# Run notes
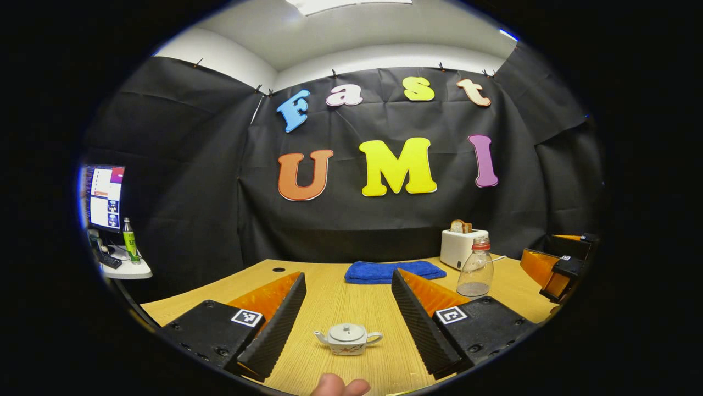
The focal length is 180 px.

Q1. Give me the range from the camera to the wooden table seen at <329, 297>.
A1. roughly 394 mm

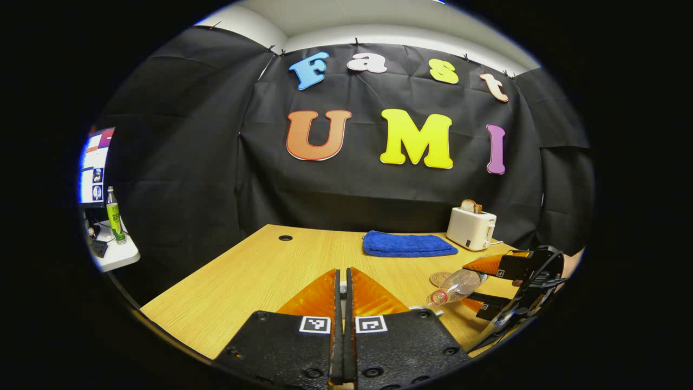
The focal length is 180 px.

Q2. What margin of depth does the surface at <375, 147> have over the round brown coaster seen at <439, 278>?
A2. roughly 328 mm

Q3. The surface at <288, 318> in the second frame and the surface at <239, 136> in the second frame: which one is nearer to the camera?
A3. the surface at <288, 318> in the second frame

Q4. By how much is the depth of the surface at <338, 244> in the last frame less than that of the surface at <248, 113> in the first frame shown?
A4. 290 mm

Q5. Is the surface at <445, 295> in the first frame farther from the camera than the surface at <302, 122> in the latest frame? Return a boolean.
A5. false

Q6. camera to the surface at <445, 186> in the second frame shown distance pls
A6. roughly 640 mm

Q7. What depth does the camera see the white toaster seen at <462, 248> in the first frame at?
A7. roughly 471 mm

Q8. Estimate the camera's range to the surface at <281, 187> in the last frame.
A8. roughly 690 mm

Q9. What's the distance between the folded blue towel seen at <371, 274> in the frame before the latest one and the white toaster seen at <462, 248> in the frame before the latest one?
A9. roughly 319 mm

